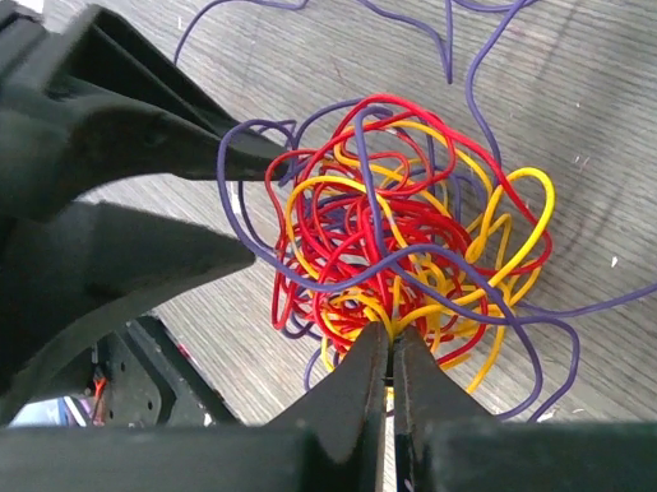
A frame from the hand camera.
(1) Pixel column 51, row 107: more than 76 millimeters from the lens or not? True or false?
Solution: True
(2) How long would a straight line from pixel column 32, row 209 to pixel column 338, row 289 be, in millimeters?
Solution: 71
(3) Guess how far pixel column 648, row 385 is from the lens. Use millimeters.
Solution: 151
